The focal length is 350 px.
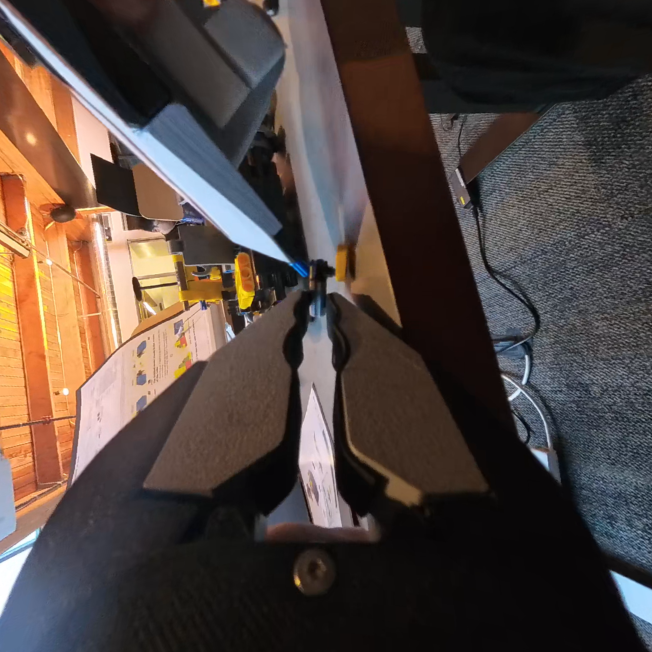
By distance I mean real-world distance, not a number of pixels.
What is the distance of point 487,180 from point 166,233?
187.6 cm

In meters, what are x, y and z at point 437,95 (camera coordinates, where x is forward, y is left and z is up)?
(0.353, -0.109, 0.230)

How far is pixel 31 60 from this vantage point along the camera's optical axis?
0.393 feet

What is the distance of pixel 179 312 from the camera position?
74.8cm

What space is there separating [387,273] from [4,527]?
153.25 inches

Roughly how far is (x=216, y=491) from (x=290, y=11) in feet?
0.652

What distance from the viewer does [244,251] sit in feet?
0.700

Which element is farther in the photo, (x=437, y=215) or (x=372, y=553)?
(x=437, y=215)

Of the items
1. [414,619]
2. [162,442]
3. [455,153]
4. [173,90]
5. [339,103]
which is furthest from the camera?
[455,153]

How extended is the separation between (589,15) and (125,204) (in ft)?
7.074

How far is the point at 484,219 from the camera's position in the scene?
97.6 cm

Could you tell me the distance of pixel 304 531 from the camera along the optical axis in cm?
10.3

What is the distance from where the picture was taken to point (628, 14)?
0.468ft

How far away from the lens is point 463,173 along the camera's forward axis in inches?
38.78

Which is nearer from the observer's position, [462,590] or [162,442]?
[462,590]

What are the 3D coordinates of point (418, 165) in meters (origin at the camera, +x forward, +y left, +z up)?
(0.123, -0.032, 0.056)

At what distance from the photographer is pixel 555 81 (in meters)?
0.189

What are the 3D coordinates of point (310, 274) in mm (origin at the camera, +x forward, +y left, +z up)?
(144, 7, 22)

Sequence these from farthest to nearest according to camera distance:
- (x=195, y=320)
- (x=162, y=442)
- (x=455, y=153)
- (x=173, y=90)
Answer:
(x=455, y=153)
(x=195, y=320)
(x=173, y=90)
(x=162, y=442)

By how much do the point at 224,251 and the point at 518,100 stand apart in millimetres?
241

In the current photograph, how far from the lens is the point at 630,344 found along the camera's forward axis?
2.247 feet

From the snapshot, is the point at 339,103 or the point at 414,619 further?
the point at 339,103

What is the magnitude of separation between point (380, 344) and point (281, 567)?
63 mm
